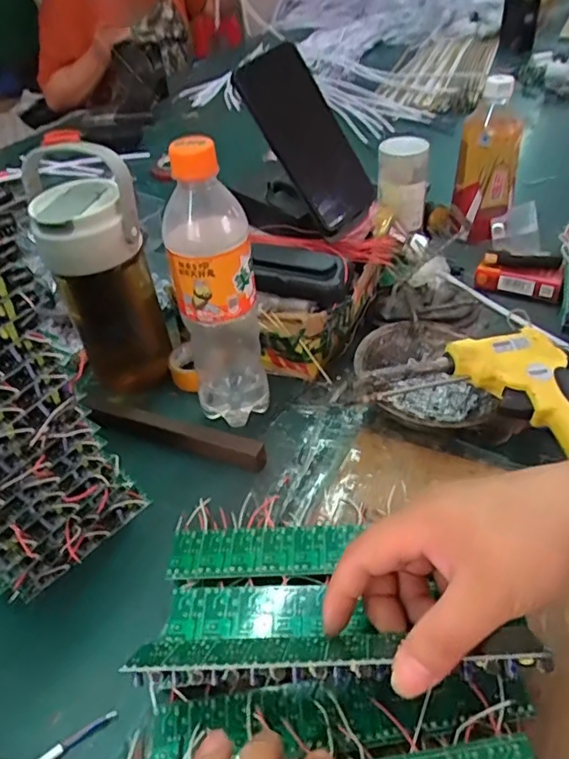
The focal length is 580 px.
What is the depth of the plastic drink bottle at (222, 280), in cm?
45.8
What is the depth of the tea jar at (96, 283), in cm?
50.9
